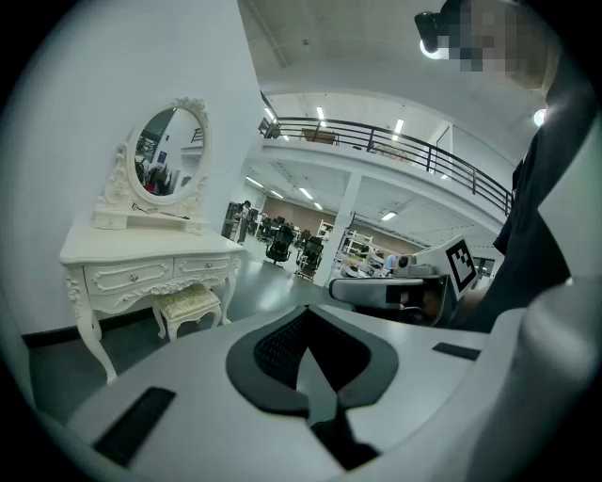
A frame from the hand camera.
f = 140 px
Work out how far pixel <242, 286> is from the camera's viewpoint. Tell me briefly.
That's 169.7 cm.

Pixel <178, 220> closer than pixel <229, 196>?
Yes

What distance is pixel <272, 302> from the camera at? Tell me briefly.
Depth: 158.2 cm.

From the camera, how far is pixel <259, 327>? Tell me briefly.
The camera is 7.2 cm from pixel <259, 327>.

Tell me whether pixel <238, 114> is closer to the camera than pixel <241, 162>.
Yes

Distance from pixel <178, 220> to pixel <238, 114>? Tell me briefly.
Just about 92.8 cm.

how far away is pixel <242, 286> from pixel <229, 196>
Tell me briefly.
approx 116.4 cm

